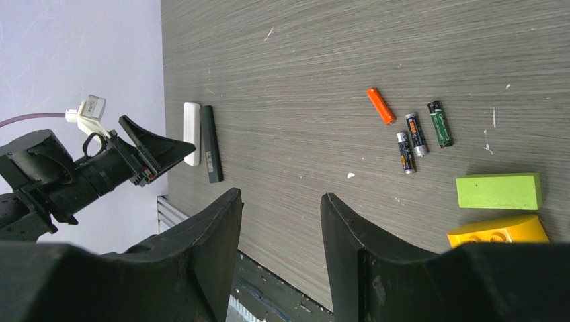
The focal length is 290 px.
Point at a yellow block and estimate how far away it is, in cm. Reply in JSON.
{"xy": [515, 229], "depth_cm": 20.0}
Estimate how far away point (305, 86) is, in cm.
38.2
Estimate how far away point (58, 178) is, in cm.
38.0
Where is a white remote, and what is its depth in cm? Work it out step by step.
Position in the image: (191, 134)
Opposite edges: (191, 102), (191, 166)
Apparent size = 166 - 102 = 64 px
Physical size ≈ 13.6 cm
Distance = focal length · physical size / apparent size = 290 · 13.6 / 64 = 61.6 cm
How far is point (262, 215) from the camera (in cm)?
48.3
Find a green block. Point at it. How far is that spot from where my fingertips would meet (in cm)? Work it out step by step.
Where the fingertips would meet: pixel (280, 194), depth ≈ 14.9 cm
Green block: pixel (491, 191), depth ≈ 21.9 cm
Forward = object depth - fingertip depth = 21.9 - 14.9 = 7.0 cm
Right of the fingertips ≈ 15.9 cm
Down from the fingertips ≈ 0.6 cm
Total distance = √(forward² + right² + down²) = √(7.0² + 15.9² + 0.6²) = 17.4 cm
